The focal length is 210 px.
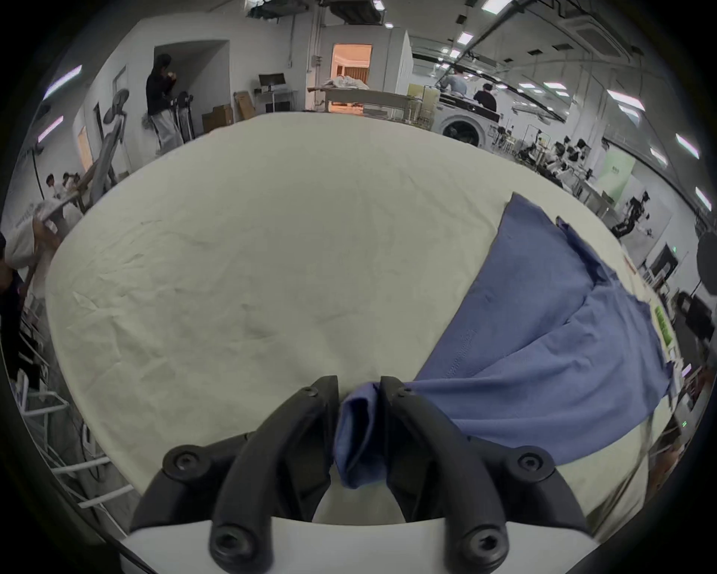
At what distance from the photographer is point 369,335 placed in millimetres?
127

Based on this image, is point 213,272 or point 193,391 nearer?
point 193,391

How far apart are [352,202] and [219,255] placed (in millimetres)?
146

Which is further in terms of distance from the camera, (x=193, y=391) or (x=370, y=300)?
(x=370, y=300)

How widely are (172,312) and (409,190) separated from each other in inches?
11.43

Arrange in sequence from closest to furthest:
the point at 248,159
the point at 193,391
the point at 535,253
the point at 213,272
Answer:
the point at 193,391 < the point at 213,272 < the point at 535,253 < the point at 248,159

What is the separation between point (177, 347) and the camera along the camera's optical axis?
101mm

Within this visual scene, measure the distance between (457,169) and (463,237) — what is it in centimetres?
26.7

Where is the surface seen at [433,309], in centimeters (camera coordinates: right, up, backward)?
(5.2, -1.5, -14.4)

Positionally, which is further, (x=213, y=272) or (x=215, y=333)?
(x=213, y=272)

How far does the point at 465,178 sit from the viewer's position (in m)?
0.338

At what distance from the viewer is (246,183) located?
0.775 ft

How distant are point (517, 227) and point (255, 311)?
328mm

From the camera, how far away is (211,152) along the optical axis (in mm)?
344

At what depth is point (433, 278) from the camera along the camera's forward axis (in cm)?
16.2

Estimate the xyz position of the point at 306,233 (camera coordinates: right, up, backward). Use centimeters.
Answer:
(-4.7, 4.8, -18.0)

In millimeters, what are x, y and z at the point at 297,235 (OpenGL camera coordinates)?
(-54, 45, -176)

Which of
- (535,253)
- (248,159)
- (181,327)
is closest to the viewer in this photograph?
(181,327)

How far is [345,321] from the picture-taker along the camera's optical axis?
132mm

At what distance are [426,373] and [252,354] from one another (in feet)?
0.363

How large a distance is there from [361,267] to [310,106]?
7067 mm

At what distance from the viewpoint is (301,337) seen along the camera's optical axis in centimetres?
12.1

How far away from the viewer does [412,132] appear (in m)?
0.594
